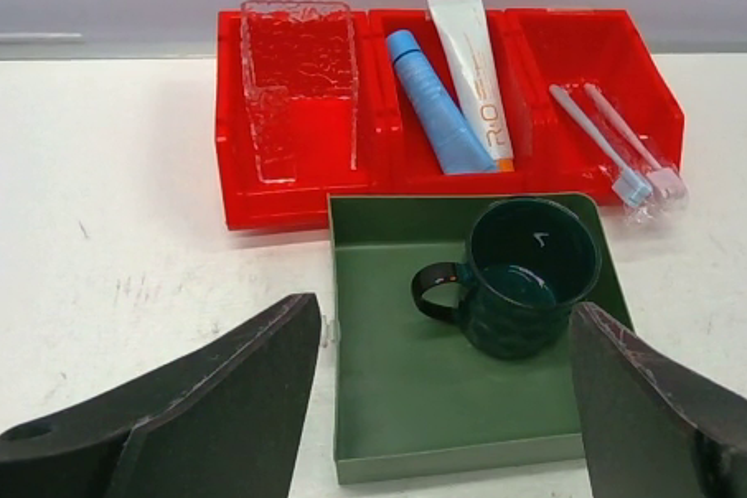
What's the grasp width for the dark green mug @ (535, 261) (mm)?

Roughly 110 mm.

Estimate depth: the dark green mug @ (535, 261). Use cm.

Roughly 48.2 cm.

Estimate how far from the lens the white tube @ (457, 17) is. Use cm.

Roughly 54.9 cm.

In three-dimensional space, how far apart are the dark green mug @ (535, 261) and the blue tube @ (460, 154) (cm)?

Roughly 11.1 cm.

